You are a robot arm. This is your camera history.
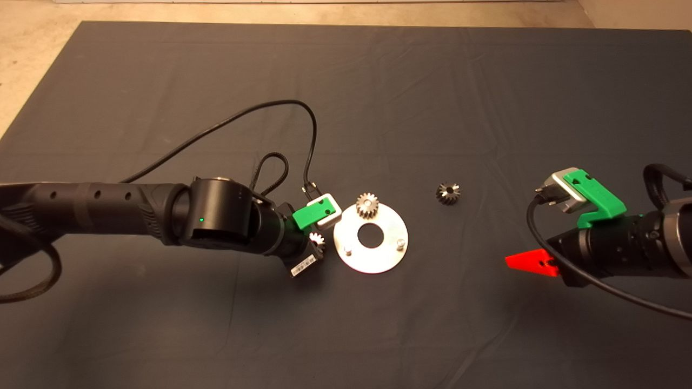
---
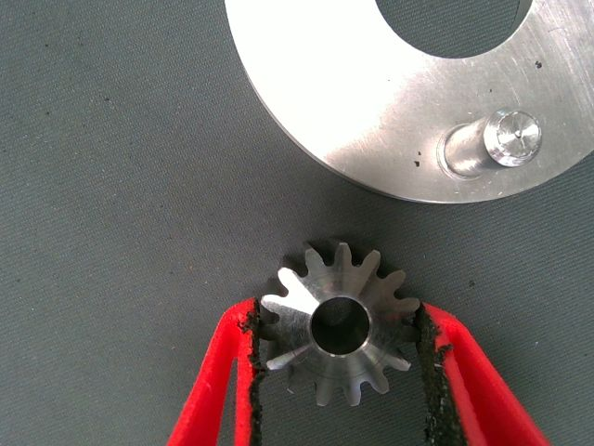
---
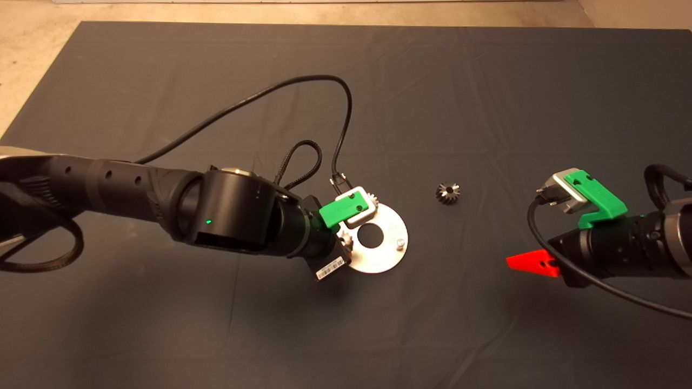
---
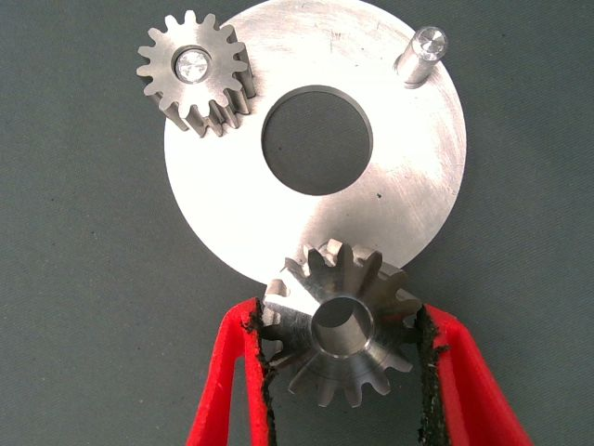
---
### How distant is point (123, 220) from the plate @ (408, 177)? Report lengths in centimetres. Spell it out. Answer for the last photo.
thirteen centimetres

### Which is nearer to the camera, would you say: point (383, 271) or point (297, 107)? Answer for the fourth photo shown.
point (383, 271)

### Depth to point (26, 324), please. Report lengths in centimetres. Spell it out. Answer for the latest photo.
sixteen centimetres

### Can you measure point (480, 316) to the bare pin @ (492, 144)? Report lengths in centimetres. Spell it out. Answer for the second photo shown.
six centimetres

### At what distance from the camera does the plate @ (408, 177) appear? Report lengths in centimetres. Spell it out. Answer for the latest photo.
sixteen centimetres

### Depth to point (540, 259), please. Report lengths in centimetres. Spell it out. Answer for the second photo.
twelve centimetres

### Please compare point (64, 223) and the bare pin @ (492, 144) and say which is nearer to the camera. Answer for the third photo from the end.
the bare pin @ (492, 144)

